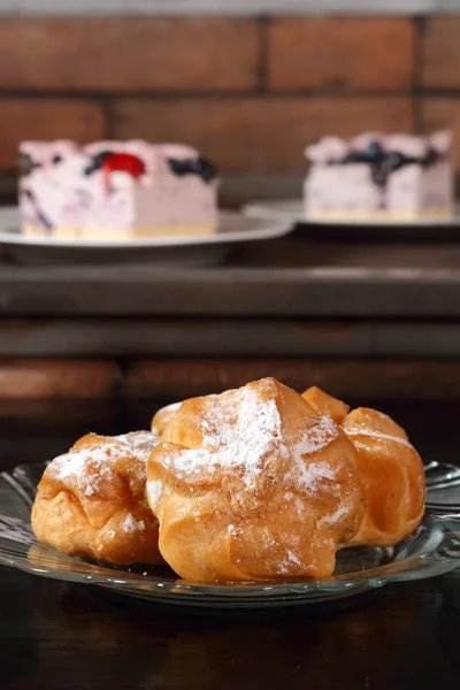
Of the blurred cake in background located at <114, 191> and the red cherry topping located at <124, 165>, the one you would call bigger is the blurred cake in background.
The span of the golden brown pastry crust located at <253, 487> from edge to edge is 66 millimeters.
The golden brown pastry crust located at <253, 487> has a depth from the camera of 574 millimeters.
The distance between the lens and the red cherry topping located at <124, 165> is 1016 millimeters.
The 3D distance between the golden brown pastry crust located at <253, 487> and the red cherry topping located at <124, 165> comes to 469 millimeters.
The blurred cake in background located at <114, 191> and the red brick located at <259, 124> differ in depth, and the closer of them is the blurred cake in background.
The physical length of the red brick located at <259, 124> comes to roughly 206 millimeters.
